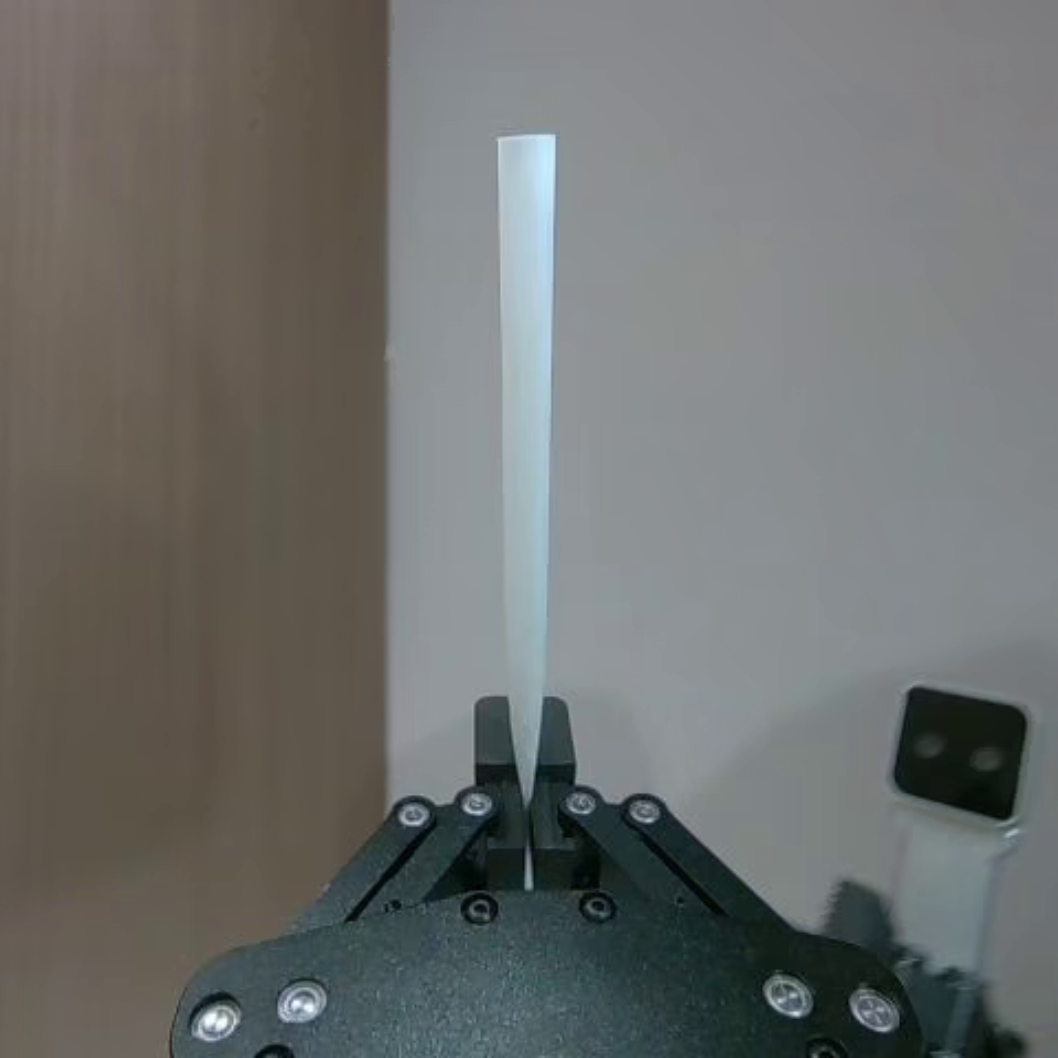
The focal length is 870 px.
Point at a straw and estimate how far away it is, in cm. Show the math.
Location: (530, 441)
Edge pixels: (526, 135), (526, 810)
Apparent span = 810 - 135 = 675 px
Physical span: about 11.7 cm
Depth = focal length * physical span / apparent span = 870 * 11.7 / 675 = 15.1 cm
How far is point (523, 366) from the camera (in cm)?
15.1
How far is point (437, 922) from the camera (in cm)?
11.7
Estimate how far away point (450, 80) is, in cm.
77.8
